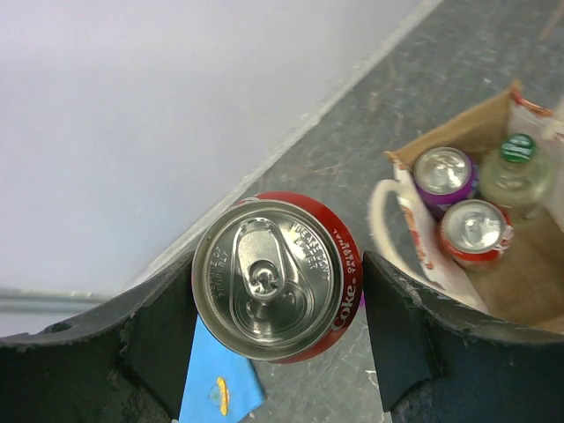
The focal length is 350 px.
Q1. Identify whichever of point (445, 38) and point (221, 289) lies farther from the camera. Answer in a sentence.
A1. Point (445, 38) is further.

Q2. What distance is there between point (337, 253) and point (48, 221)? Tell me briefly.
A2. Just about 555 mm.

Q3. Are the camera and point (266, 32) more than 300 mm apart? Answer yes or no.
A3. yes

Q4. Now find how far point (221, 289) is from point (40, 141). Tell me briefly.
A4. 433 mm or so.

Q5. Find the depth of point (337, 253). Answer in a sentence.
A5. Point (337, 253) sits about 117 mm away.

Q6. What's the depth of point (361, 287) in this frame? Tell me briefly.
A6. Estimated at 122 mm.

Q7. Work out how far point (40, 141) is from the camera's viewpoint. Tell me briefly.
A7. About 426 mm from the camera.

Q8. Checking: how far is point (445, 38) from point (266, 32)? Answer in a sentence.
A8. My estimate is 278 mm.

